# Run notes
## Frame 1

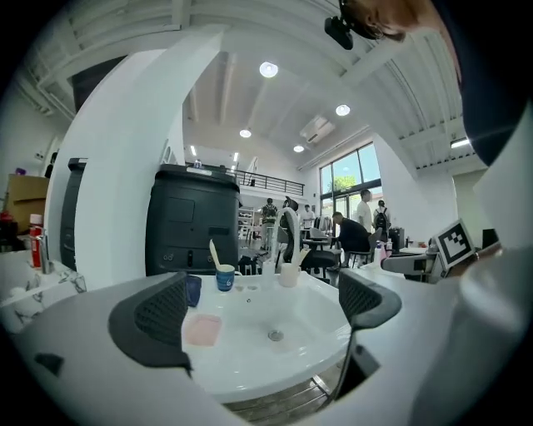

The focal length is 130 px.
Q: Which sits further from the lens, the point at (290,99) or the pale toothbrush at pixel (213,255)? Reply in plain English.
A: The point at (290,99), I'd say.
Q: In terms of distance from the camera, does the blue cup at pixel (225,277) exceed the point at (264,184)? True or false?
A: False
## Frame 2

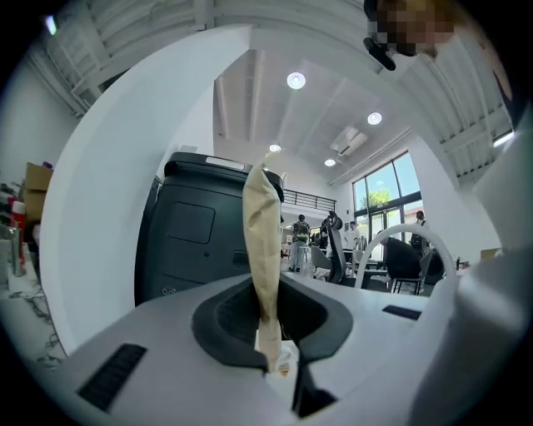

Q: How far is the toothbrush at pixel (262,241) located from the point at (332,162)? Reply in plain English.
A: 6.41 meters or so.
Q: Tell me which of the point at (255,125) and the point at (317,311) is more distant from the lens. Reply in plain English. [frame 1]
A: Probably the point at (255,125).
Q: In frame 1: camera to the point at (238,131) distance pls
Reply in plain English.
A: Looks like 5.15 meters.
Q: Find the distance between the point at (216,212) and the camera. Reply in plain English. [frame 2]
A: 0.40 meters from the camera.
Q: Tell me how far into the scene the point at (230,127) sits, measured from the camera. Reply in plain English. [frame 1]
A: The camera is 4.99 meters from the point at (230,127).
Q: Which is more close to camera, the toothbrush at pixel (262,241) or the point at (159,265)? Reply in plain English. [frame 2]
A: The toothbrush at pixel (262,241) is nearer.
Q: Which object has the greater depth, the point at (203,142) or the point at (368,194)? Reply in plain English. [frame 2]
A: The point at (368,194) is deeper.
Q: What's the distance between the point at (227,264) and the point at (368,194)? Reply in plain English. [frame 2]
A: I'd say 6.59 meters.
